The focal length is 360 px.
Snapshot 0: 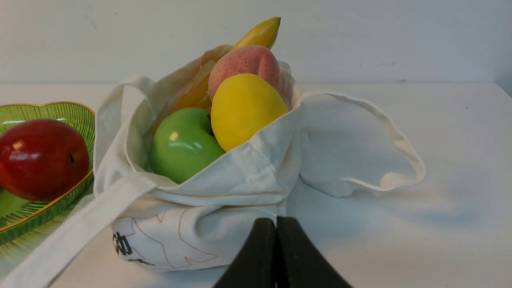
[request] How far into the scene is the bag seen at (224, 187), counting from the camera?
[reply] 8.7 inches
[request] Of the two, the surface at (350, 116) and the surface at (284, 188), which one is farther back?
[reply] the surface at (350, 116)
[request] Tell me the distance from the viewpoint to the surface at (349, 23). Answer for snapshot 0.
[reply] 20.7 inches
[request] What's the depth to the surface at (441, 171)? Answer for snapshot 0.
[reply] 15.1 inches
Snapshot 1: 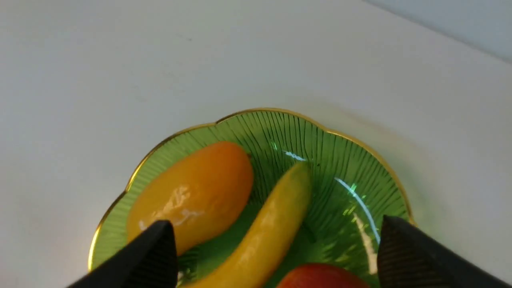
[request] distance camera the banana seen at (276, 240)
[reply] 10.2 inches
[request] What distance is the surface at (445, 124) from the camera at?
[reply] 12.2 inches
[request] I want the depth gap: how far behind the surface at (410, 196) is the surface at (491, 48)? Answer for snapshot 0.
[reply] 7.2 inches
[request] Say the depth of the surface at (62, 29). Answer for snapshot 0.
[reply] 21.7 inches
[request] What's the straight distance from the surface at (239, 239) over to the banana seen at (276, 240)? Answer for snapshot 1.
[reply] 2.1 inches
